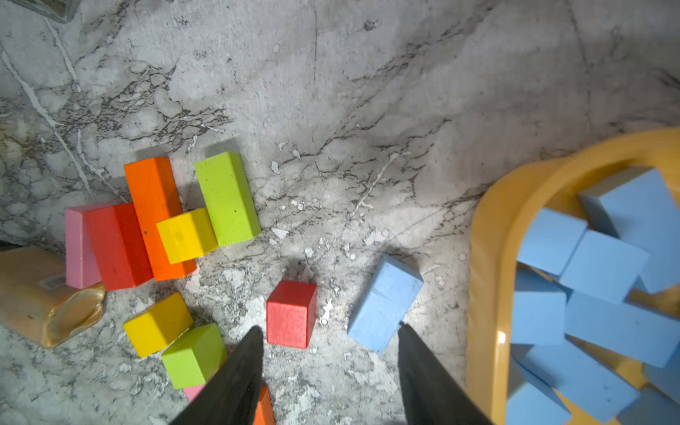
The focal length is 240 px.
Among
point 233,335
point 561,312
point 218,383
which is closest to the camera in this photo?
point 218,383

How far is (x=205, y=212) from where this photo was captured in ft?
0.576

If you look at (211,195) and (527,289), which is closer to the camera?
(527,289)

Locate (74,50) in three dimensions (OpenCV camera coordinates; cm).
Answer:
(-21.1, -11.9, 19.4)

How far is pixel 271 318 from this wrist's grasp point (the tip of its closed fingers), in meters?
0.082

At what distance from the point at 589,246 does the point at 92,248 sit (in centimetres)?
33.3

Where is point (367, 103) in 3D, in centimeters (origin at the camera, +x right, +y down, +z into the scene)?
(2.4, -6.5, 16.0)

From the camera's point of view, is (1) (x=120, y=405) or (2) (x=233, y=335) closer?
(2) (x=233, y=335)

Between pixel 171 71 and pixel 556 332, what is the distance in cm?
29.7

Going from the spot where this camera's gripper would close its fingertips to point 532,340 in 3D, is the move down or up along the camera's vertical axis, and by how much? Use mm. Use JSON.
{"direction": "down", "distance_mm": 18}

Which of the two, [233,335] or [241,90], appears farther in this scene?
[233,335]

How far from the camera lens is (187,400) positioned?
0.227m

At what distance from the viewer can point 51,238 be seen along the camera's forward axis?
0.228 metres

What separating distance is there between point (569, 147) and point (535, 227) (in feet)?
0.203

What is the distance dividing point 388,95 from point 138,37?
0.195 meters

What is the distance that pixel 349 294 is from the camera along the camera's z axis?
7.19 inches

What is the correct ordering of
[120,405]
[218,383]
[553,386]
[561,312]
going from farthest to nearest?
[120,405], [553,386], [561,312], [218,383]

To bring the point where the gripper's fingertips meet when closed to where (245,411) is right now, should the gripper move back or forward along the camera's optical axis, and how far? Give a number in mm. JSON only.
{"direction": "back", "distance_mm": 18}

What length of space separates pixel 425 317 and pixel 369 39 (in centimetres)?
18.4

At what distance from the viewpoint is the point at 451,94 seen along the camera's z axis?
151mm

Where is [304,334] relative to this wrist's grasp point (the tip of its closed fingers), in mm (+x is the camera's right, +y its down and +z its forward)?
(-19, 30, 65)

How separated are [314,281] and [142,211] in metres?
0.143

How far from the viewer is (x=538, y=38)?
13.9cm

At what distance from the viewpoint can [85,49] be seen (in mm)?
192

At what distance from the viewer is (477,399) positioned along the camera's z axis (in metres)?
0.140

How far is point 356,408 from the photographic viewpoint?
19.5cm

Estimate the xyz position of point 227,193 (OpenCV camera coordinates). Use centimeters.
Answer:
(-7.5, -0.8, 17.1)
